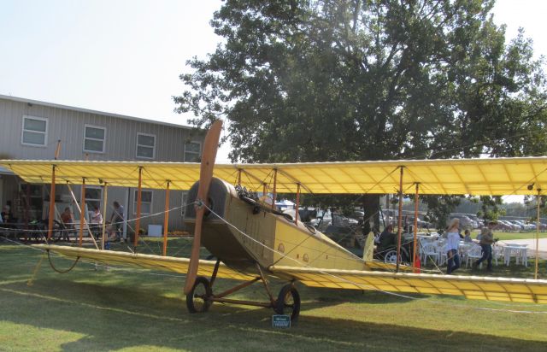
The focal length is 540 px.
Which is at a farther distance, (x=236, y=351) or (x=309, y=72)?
(x=309, y=72)

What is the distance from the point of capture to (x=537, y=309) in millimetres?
10172

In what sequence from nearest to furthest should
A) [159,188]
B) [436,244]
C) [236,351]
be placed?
[236,351] < [159,188] < [436,244]

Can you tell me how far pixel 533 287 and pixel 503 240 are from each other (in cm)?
2941

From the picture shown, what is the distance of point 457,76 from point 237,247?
512 inches

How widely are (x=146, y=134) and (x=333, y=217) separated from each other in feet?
30.8

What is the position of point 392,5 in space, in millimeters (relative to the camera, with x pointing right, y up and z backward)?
(4032, 5767, -18266)

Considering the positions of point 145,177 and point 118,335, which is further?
point 145,177

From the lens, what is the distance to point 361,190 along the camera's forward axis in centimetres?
1025

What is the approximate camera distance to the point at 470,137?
17.7 metres

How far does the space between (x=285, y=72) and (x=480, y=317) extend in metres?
11.7

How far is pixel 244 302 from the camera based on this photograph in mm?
7902

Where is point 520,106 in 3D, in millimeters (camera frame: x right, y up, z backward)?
(8275, 2338, -18125)

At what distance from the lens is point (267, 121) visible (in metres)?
19.7

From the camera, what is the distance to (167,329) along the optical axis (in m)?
7.08

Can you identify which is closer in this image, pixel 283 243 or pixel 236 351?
pixel 236 351

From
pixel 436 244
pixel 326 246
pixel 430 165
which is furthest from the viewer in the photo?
pixel 436 244

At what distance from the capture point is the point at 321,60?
18062 millimetres

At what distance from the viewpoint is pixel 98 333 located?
6.59 m

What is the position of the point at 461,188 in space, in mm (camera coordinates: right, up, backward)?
(3255, -214, -9328)

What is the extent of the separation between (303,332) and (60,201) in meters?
16.3

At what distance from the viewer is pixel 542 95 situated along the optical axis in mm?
18562

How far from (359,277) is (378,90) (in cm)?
1143
